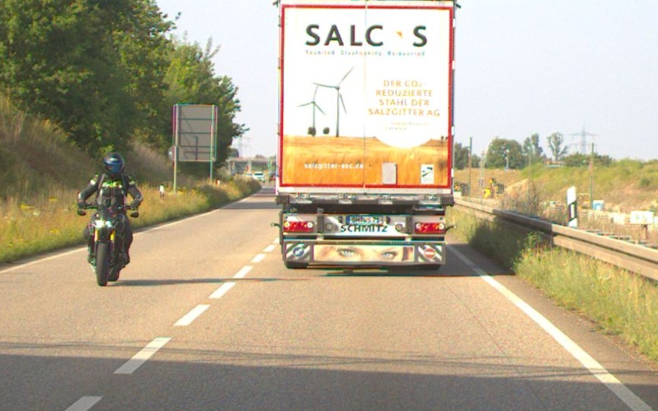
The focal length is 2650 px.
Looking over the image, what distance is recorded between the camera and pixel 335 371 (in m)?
20.1

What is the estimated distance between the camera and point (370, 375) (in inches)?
780

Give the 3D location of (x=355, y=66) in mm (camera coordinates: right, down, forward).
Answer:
(364, -1932, 37062)

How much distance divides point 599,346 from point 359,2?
47.9 ft

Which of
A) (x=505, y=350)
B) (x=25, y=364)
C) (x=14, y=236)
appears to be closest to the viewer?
(x=25, y=364)

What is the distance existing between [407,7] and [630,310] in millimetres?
12254

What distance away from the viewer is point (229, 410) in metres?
17.0

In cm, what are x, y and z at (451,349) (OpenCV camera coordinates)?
(105, 122, 2262)

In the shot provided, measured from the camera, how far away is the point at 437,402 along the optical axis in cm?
1747

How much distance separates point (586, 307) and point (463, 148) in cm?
820

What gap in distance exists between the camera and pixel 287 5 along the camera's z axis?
3705 centimetres

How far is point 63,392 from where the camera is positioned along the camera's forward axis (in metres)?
18.1

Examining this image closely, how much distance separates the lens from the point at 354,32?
37.1m

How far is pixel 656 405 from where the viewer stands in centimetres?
1726

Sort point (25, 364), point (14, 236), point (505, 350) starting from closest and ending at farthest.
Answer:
point (25, 364)
point (505, 350)
point (14, 236)

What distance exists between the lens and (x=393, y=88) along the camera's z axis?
37.1 m

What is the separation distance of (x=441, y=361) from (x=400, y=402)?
11.8 ft

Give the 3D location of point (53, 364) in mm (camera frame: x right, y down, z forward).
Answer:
(-2149, 1234, 20767)

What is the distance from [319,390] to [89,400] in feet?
6.03

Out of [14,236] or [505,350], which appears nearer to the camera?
[505,350]

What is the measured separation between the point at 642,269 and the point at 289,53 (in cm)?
923
